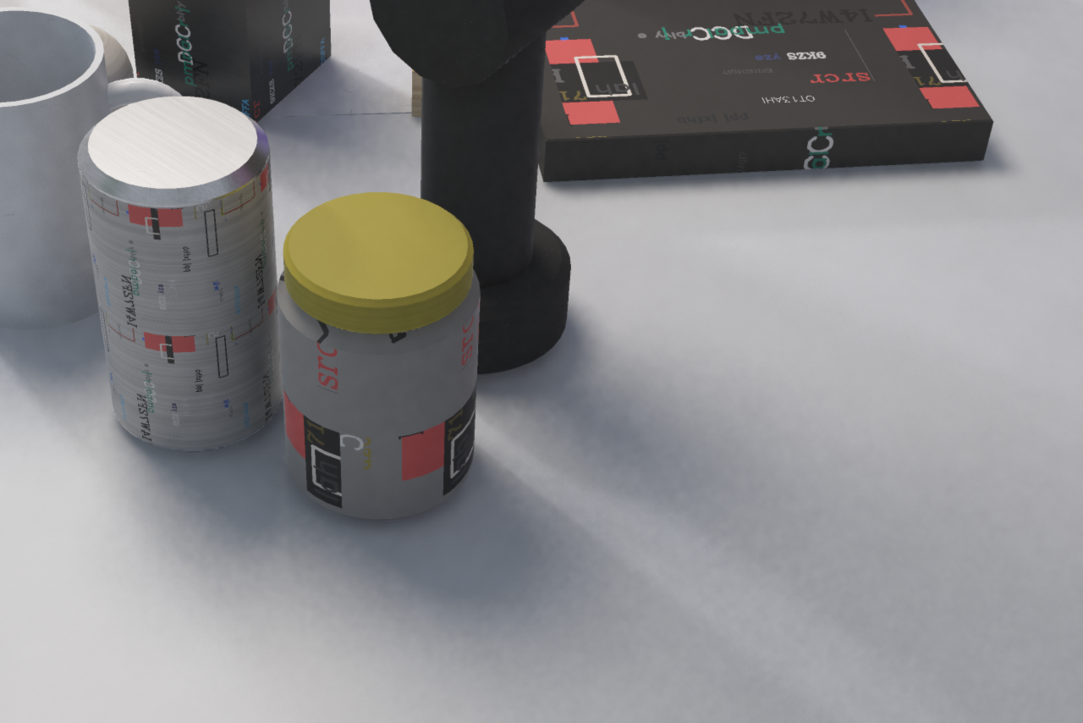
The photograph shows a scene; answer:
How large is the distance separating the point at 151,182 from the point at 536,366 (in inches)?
7.52

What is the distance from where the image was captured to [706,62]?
852 mm

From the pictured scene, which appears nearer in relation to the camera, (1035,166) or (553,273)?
(553,273)

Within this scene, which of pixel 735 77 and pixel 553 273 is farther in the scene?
pixel 735 77

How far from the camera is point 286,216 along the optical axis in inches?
30.61

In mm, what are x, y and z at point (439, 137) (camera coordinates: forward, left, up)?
(650, 38, 84)

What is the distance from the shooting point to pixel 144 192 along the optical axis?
58.0 cm

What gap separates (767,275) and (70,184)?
29.9cm

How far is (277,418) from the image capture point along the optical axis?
2.218ft

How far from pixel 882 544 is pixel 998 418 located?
9.3 cm

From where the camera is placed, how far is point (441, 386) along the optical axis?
0.60 m

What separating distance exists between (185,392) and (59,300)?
10.2 cm

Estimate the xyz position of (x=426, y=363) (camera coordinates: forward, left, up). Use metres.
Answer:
(0.587, 0.039, -0.001)

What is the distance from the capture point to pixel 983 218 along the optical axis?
80.6 cm

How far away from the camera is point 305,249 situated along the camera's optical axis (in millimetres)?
587

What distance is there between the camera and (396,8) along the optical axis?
61.2 centimetres

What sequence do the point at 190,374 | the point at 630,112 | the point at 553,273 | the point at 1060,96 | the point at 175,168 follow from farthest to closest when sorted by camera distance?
1. the point at 1060,96
2. the point at 630,112
3. the point at 553,273
4. the point at 190,374
5. the point at 175,168
